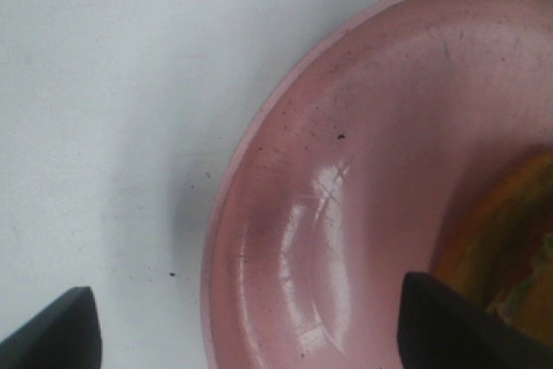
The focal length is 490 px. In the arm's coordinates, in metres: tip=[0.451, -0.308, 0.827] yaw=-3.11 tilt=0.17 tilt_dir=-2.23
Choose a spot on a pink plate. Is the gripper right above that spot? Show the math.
Pink plate: pixel (429, 94)
Going straight down, the gripper lands at: (217, 236)
Gap right in the picture ≈ 0.077 m
Gap up in the picture ≈ 0.050 m
Picture right, in the arm's axes = (cos(yaw), sin(yaw)) = (cos(-3.11), sin(-3.11)) = (-1.000, -0.032)
Picture up, in the arm's axes = (-sin(yaw), cos(yaw)) = (0.032, -1.000)
Move = gap right × picture right + gap up × picture up = 0.077 × (-1.000, -0.032) + 0.050 × (0.032, -1.000) = (-0.075, -0.052) m
Target = tip + move = (0.451, -0.308) + (-0.075, -0.052) = (0.376, -0.360) m
Distance to move = √((-0.075)² + (-0.052)²) = 0.091 m
Lined up (within 0.02 m)? 0.091 ≥ 0.02, so no
